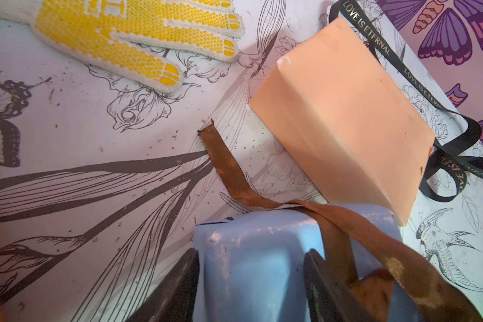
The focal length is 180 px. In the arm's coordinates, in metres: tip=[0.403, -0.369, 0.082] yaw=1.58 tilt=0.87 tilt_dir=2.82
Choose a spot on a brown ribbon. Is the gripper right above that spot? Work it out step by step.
Brown ribbon: pixel (443, 304)
Going straight down, the gripper lands at: (252, 259)
Error right in the picture: about 0.071 m
Error up in the picture: about -0.015 m
Picture right, in the arm's axes = (cos(yaw), sin(yaw)) = (cos(1.58), sin(1.58)) = (-0.009, 1.000)
Picture up, in the arm's axes = (-sin(yaw), cos(yaw)) = (-1.000, -0.009)
Move = error right * picture right + error up * picture up = 0.071 * (-0.009, 1.000) + (-0.015) * (-1.000, -0.009) = (0.014, 0.071) m
Goal = tip + move = (0.403, -0.369) + (0.014, 0.071) = (0.417, -0.298) m
Length of the move = sqrt(0.014^2 + 0.071^2) = 0.072 m
Lined up (within 0.02 m)? 0.072 >= 0.02, so no
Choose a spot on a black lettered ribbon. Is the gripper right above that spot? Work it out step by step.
Black lettered ribbon: pixel (445, 159)
Going straight down, the gripper lands at: (252, 259)
Error right in the picture: about 0.347 m
Error up in the picture: about 0.106 m
Picture right, in the arm's axes = (cos(yaw), sin(yaw)) = (cos(1.58), sin(1.58)) = (-0.009, 1.000)
Picture up, in the arm's axes = (-sin(yaw), cos(yaw)) = (-1.000, -0.009)
Move = error right * picture right + error up * picture up = 0.347 * (-0.009, 1.000) + 0.106 * (-1.000, -0.009) = (-0.109, 0.346) m
Goal = tip + move = (0.403, -0.369) + (-0.109, 0.346) = (0.294, -0.023) m
Length of the move = sqrt((-0.109)^2 + 0.346^2) = 0.363 m
Lined up (within 0.02 m)? 0.363 >= 0.02, so no
